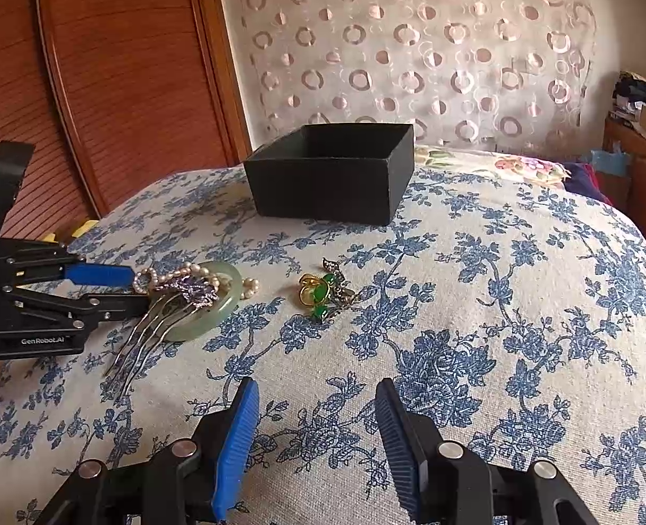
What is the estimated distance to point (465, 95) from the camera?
5.498ft

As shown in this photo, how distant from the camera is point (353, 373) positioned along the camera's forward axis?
5.92 inches

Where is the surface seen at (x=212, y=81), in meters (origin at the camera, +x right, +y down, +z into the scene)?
(-0.465, -0.803, 1.206)

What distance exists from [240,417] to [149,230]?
1.030ft

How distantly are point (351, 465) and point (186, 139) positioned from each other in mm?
1315

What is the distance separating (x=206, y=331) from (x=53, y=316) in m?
0.096

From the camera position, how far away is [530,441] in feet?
0.342

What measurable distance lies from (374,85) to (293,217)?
1.944 metres

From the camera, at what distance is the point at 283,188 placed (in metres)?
0.274

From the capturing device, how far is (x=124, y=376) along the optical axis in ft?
0.541

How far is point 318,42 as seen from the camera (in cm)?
178.0

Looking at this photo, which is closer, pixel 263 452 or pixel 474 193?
pixel 263 452

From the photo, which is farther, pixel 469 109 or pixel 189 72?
pixel 469 109

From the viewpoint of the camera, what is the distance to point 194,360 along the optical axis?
17.0 centimetres

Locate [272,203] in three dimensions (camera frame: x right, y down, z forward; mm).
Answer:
(-44, -53, 288)

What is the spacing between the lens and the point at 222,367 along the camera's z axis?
16.4cm

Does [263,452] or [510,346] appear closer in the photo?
[263,452]
